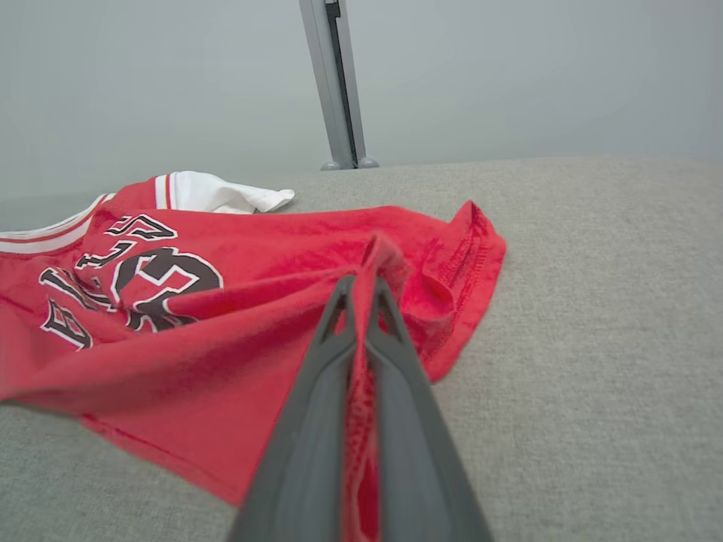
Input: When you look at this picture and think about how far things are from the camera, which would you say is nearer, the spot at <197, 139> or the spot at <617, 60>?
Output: spot at <617, 60>
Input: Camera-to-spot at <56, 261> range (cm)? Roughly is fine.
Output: 26
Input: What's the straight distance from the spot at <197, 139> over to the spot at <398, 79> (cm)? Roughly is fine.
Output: 39
